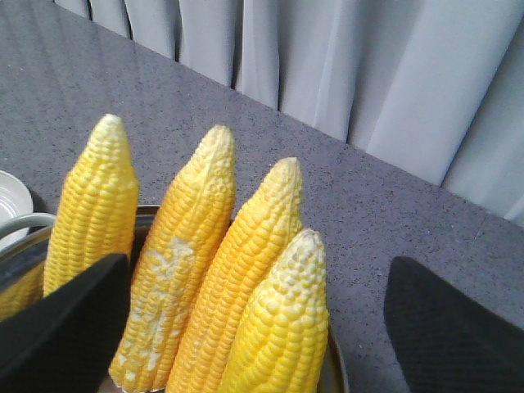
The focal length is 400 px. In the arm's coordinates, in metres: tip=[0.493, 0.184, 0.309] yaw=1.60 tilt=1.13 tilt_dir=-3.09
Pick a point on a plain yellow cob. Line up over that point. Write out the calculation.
Plain yellow cob: at (93, 228)
Spot straight below the gripper: (263, 375)
Offset right in the image ≈ -0.091 m
Offset up in the image ≈ 0.070 m
Image right, in the arm's axes = (cos(yaw), sin(yaw)) = (cos(1.60), sin(1.60)) = (-0.029, 1.000)
Image up, in the arm's axes = (-sin(yaw), cos(yaw)) = (-1.000, -0.029)
Move = offset right * image right + offset up * image up = -0.091 * (-0.029, 1.000) + 0.070 * (-1.000, -0.029) = (-0.067, -0.093) m
Goal = tip + move = (0.493, 0.184) + (-0.067, -0.093) = (0.426, 0.091) m
Length of the move = sqrt((-0.067)^2 + (-0.093)^2) = 0.115 m
Lined up before moving (within 0.02 m)? 0.115 >= 0.02, so no
